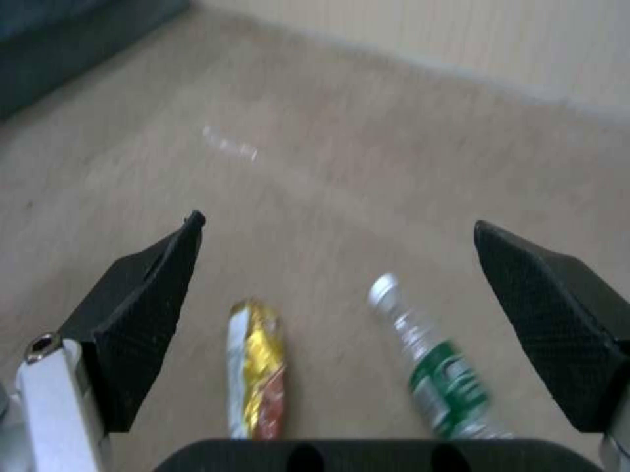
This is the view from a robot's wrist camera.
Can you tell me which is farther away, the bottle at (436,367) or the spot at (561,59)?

The spot at (561,59)

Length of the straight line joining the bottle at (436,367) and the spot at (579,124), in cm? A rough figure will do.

Around 48 centimetres

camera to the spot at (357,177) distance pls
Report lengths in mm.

Around 499 millimetres

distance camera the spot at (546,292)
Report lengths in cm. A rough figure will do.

Around 9 centimetres

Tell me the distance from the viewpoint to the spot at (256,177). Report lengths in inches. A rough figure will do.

Around 20 inches

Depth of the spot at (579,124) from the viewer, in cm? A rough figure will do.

Around 55 centimetres

